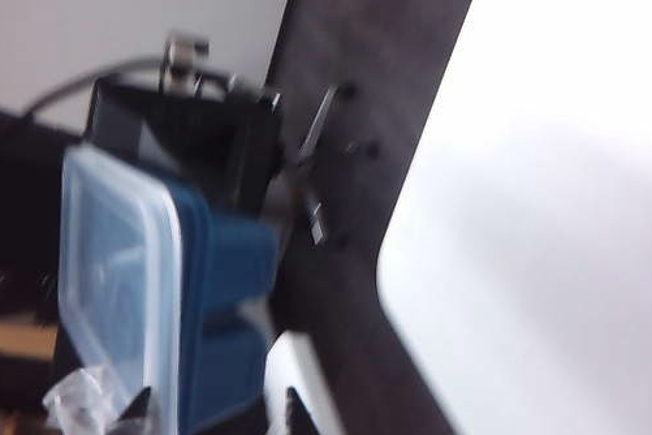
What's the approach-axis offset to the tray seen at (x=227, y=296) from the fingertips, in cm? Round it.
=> 4
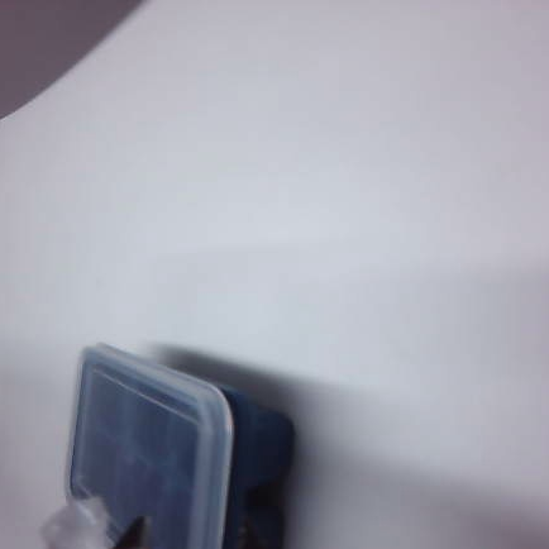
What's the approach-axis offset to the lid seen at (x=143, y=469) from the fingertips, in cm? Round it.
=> 8
